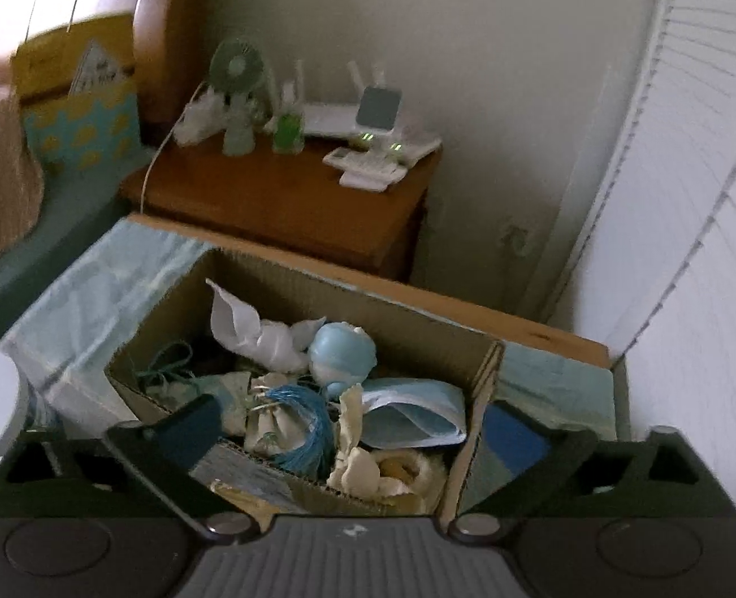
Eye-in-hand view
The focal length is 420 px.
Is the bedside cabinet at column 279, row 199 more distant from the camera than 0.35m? Yes.
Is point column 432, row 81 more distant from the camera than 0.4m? Yes.
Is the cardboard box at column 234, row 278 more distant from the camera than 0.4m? No.
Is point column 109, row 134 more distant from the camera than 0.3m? Yes.
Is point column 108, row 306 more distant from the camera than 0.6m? No.
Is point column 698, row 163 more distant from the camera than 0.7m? No.
